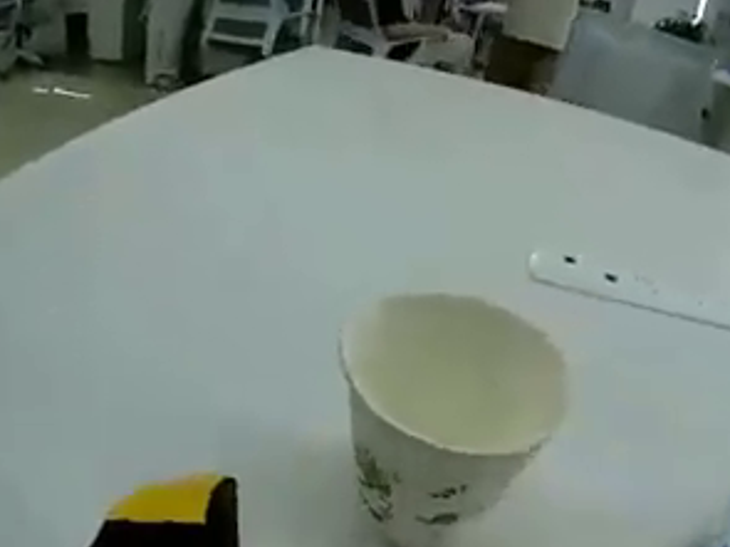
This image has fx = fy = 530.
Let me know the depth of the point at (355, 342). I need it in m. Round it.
0.17 meters.
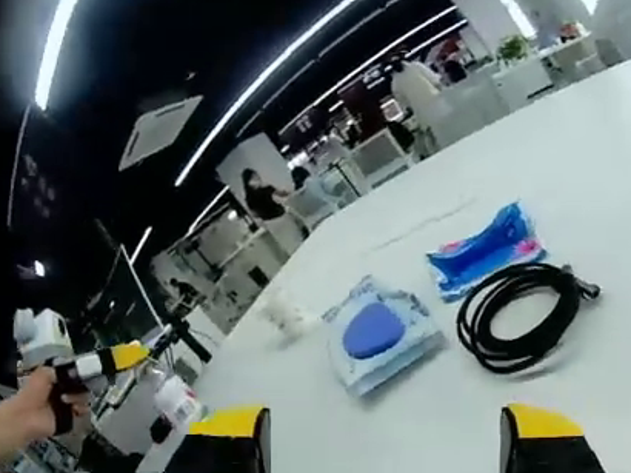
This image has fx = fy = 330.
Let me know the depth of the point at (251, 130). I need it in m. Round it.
6.27 meters.
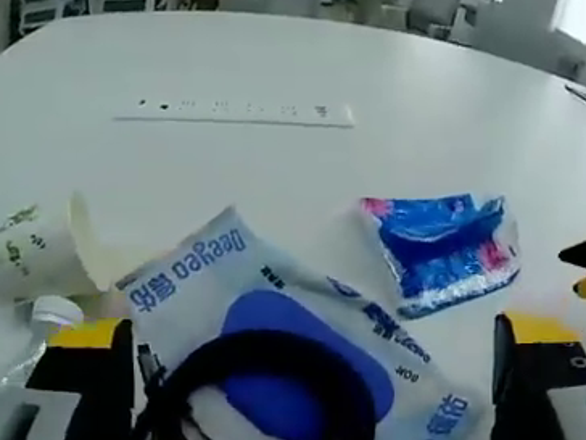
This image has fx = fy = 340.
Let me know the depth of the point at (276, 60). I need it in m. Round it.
0.54 meters.
